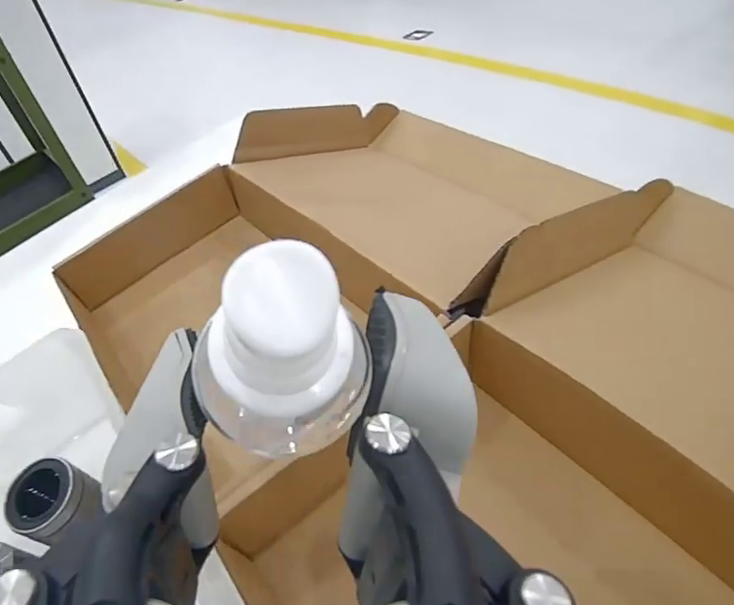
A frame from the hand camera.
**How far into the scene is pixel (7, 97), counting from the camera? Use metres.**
1.03 m

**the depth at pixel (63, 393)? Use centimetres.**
34 cm

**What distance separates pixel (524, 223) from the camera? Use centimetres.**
48 cm

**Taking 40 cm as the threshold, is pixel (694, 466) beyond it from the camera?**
no

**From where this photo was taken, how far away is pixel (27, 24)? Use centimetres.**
153 cm

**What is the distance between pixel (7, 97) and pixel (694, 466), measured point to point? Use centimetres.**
144 cm

